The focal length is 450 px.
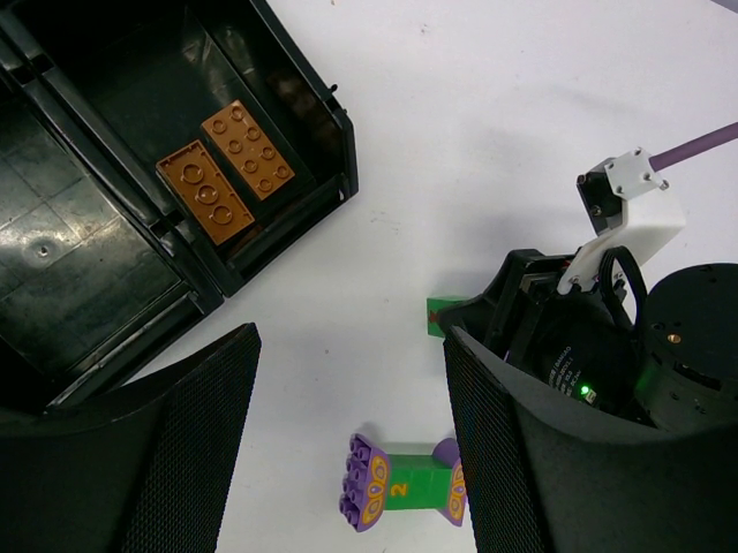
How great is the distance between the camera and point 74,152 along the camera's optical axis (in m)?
0.21

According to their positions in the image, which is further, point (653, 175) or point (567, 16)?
point (567, 16)

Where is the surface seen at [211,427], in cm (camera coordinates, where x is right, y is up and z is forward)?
(-3.7, -3.5, 10.6)

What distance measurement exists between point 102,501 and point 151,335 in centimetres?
21.7

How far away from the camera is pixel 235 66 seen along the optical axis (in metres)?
0.31

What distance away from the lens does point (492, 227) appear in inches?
16.26

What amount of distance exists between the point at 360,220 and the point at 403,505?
22.3 cm

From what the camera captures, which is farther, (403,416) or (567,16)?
(567,16)

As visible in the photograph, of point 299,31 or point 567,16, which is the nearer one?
point 299,31

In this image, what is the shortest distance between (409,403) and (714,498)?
35.3 centimetres

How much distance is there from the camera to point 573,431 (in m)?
0.07

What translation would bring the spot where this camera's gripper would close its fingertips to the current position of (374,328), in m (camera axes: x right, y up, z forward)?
(0.011, -0.022, 0.216)

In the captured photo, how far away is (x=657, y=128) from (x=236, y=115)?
18.52 inches

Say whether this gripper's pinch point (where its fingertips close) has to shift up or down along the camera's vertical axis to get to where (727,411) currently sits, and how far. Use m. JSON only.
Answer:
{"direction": "down", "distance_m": 0.028}

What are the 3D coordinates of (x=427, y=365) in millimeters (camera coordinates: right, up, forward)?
(51, -74, 387)

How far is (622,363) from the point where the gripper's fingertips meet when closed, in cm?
15.3

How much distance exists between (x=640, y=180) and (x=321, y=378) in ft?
0.81

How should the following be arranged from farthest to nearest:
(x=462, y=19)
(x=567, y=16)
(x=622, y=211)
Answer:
1. (x=567, y=16)
2. (x=462, y=19)
3. (x=622, y=211)

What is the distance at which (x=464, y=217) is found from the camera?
40.0 cm

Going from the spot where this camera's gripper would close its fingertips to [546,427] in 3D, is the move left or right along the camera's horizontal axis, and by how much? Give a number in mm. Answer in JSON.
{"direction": "right", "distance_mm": 34}

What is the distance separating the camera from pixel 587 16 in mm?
460

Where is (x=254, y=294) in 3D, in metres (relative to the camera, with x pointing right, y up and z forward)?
(-0.081, -0.011, 0.325)

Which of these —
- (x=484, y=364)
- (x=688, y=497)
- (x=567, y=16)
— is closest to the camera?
(x=688, y=497)

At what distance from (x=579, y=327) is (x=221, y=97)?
0.898ft

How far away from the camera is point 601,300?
0.842ft

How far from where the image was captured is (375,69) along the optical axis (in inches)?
14.23

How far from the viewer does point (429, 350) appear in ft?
1.27
